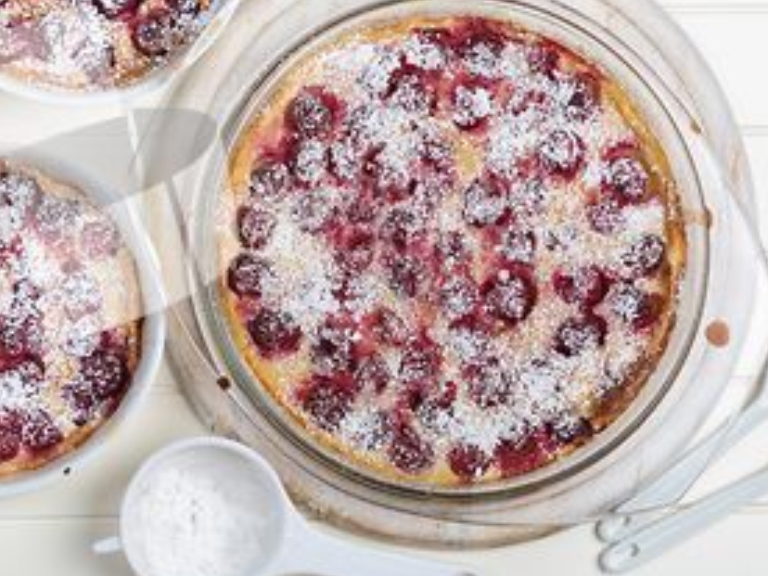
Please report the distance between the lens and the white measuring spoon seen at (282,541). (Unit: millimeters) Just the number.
596
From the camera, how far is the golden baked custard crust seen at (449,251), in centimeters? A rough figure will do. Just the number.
57
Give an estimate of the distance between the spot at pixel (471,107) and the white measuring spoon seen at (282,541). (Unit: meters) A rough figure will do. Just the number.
0.19
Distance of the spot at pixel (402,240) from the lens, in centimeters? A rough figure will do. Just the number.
57
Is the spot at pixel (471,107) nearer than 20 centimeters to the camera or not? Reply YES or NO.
NO
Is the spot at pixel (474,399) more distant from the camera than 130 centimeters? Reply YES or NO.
NO
